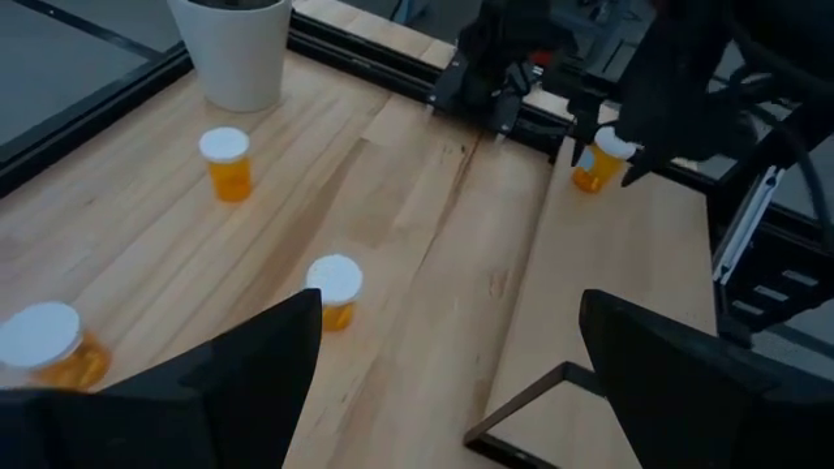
Judging by the picture, is the gripper right of the orange medicine bottle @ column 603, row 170 or left of it?
Left
Imagine someone sliding the orange medicine bottle over to the white cap @ column 42, row 331. Right or left, in the image?
Left
To drag the orange medicine bottle across to the white cap @ column 42, row 331, does it go up or down in the image?
Down
If the gripper picked up the orange medicine bottle, would it bring it closer to the camera or farther from the camera to place it at the white cap @ column 42, row 331?
Closer
